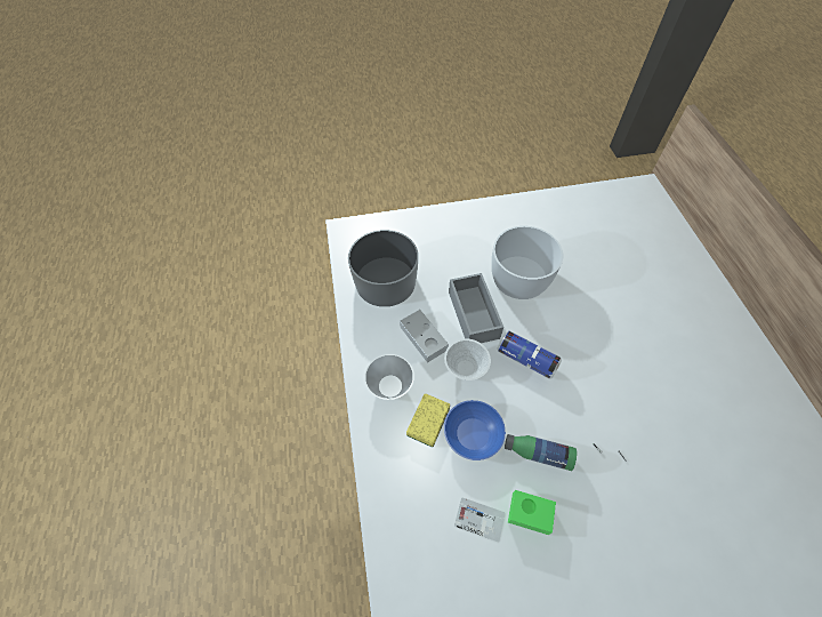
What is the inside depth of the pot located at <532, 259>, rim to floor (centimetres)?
About 9.8 cm
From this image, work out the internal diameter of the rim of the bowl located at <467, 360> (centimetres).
About 9.1 cm
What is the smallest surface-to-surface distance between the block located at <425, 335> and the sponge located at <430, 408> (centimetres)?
About 8.4 cm
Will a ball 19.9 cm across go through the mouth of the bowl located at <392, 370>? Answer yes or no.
No
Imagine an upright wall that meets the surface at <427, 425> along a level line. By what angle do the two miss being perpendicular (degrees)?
About 0°
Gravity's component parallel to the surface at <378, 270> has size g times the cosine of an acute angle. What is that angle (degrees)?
About 90°
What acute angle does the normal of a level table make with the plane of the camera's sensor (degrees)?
About 57°
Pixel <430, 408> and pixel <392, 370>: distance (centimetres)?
About 12.5 cm
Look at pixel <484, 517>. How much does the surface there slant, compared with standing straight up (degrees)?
About 90°
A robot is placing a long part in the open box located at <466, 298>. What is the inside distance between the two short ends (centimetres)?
About 14.6 cm
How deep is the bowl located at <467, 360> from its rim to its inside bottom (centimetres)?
About 4.4 cm
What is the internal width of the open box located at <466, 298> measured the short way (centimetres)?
About 6.9 cm
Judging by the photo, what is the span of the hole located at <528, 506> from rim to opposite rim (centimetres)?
About 2.7 cm
